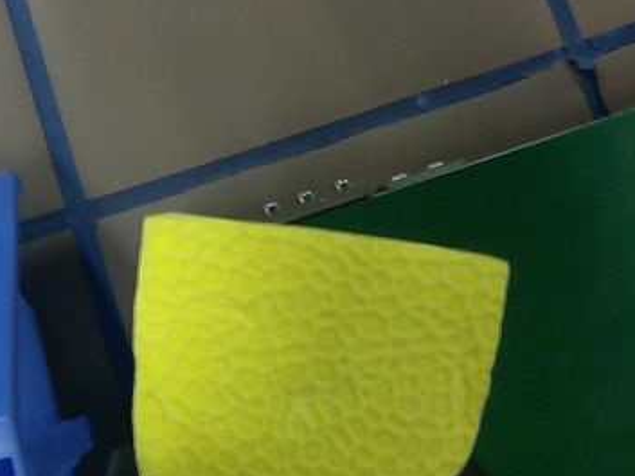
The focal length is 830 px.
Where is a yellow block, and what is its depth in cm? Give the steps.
Pixel: (313, 363)
Opposite edges: (136, 403), (474, 439)
Size in the image = √((474 − 136)² + (439 − 403)²) = 340 px
True size ≈ 5.4 cm
Depth = focal length × true size ÷ size in the image = 830 × 5.4 ÷ 340 = 13.2 cm
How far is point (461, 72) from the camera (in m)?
0.377
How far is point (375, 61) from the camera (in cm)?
37.7
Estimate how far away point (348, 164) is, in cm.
37.3
